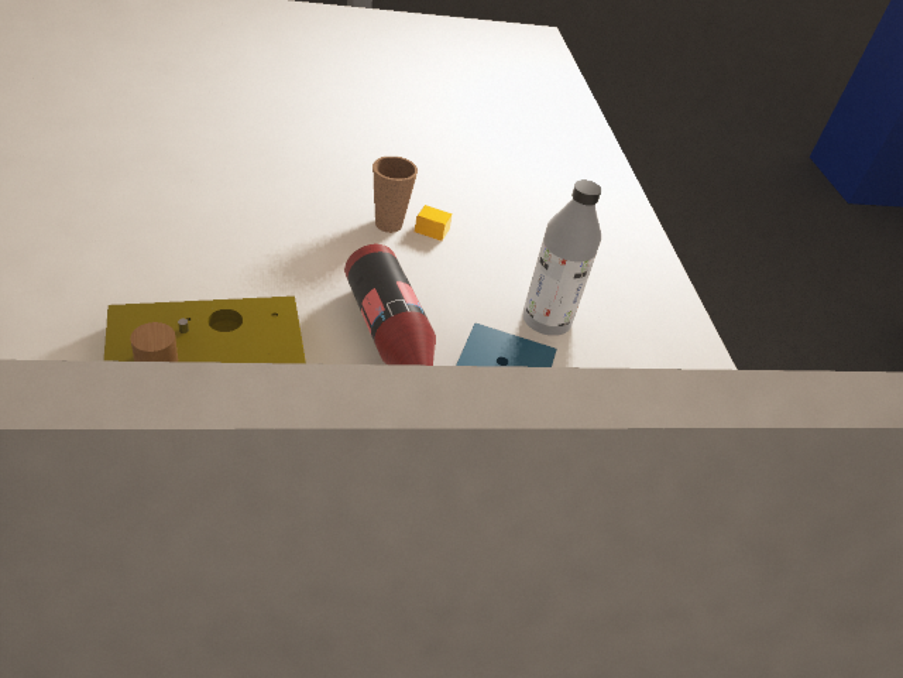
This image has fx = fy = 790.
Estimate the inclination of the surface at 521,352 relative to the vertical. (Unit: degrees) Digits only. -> 90
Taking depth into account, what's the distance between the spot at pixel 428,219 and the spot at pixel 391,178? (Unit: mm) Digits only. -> 82
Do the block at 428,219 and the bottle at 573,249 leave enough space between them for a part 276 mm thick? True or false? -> False
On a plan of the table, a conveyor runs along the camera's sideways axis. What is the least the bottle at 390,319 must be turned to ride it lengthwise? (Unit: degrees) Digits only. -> 69
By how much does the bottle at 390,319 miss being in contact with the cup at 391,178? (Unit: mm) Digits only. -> 98
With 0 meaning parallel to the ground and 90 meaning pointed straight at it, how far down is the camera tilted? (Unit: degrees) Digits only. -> 43
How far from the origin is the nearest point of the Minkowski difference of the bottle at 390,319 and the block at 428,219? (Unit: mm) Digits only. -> 111
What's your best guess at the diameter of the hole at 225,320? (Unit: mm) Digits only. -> 36
